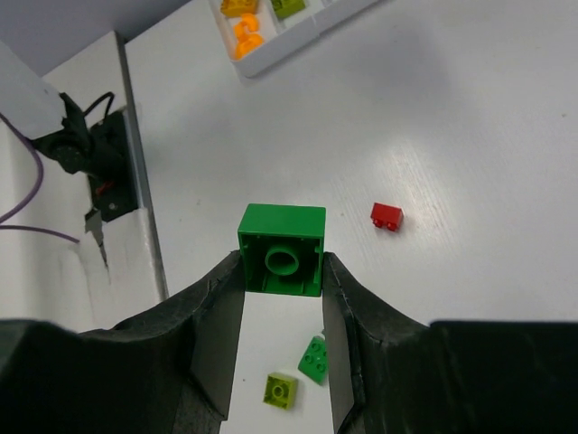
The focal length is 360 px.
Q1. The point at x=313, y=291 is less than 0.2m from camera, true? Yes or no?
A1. Yes

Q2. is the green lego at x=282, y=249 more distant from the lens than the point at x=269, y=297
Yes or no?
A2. No

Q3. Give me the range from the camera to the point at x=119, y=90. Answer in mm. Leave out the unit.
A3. 651

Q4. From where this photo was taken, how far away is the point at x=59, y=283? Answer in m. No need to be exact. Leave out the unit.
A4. 0.61

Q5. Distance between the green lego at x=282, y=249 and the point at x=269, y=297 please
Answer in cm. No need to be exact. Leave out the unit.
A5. 34

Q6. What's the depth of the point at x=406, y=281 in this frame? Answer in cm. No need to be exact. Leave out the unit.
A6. 41

